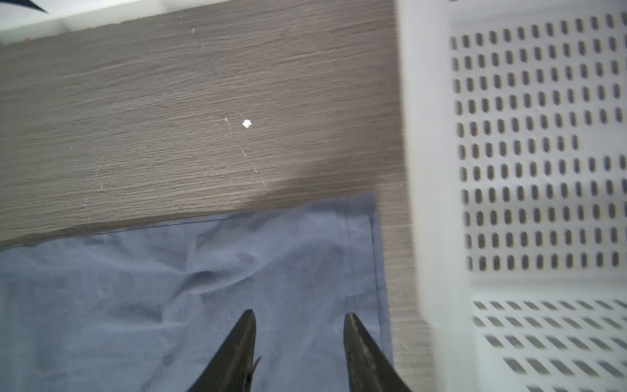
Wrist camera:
How far do I shift left or right to line up with the white perforated plastic basket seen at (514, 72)?
Options: left 0.159m | right 0.159m
-> right 0.159m
How far must the jaws travel forward to reach the level of the white perforated plastic basket?
Options: 0.070m | 0.207m | 0.121m | 0.356m
-> 0.121m
What's the vertical misalignment between the gripper heading and the white perforated plastic basket, seen in the wrist cam?
Options: down 0.091m | up 0.091m
-> up 0.091m
